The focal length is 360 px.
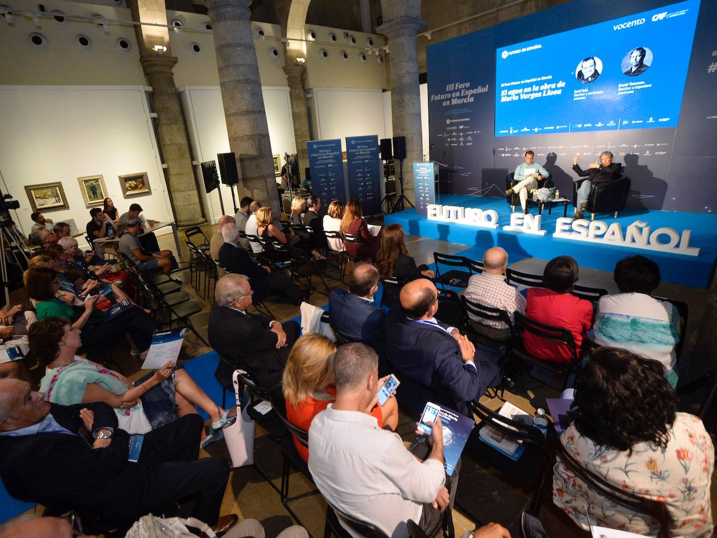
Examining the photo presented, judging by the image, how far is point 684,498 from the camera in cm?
140

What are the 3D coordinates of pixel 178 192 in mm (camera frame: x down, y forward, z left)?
(-2367, 11300, 5618)

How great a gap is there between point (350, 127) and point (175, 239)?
32.5 feet

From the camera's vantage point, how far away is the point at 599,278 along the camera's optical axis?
5.45 metres

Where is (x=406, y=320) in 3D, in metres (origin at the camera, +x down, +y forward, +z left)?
(0.34, 2.42, -0.31)

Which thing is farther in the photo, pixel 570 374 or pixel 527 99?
pixel 527 99

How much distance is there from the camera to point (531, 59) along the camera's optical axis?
8.65 metres

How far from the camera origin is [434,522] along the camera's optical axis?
1689 millimetres

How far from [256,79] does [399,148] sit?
407 centimetres

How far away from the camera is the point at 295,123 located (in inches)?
521

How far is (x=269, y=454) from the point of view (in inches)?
111

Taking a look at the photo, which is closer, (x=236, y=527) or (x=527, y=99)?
(x=236, y=527)

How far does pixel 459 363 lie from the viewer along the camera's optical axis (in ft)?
7.15

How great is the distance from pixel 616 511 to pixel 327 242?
18.5 feet

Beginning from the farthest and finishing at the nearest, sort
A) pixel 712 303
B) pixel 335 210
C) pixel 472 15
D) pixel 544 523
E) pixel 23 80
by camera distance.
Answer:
1. pixel 472 15
2. pixel 23 80
3. pixel 335 210
4. pixel 712 303
5. pixel 544 523

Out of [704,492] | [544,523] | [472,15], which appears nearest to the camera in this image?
[704,492]

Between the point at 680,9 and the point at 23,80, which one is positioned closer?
the point at 680,9

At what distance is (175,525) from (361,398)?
0.85 m

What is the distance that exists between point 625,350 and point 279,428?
1.90 m

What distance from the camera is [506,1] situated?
1154cm

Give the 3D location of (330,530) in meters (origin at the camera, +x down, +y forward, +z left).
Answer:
(1.47, 2.06, 0.16)

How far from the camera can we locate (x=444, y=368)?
7.07 feet

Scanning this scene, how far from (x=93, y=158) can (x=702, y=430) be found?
12326 mm
